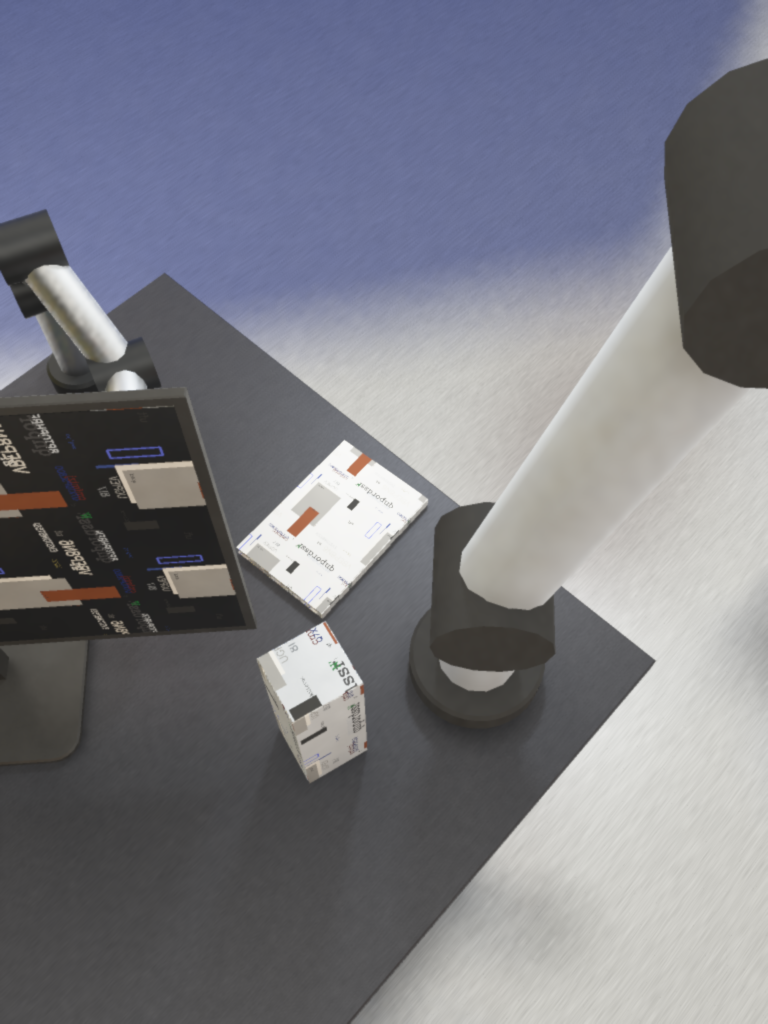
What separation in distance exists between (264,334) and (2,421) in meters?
1.783

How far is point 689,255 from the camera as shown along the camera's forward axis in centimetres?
45.5

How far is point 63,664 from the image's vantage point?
3.380 ft

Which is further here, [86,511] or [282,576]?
[282,576]

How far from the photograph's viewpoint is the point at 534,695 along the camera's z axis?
100.3 centimetres

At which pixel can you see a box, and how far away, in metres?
(316, 700), 0.806 metres

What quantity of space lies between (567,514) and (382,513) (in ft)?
1.539

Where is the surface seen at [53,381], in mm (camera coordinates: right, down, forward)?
(-407, -161, 1185)

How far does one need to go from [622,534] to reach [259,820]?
1312mm

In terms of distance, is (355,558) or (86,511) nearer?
(86,511)

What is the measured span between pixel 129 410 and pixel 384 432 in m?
1.616

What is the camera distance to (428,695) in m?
0.989

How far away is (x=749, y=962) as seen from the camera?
5.479 feet

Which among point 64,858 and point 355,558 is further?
point 355,558

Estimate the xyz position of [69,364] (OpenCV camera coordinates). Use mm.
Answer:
(-380, -178, 1164)

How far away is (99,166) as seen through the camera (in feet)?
8.628

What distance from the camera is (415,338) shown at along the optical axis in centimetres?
233.9

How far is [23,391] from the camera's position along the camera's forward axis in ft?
3.993
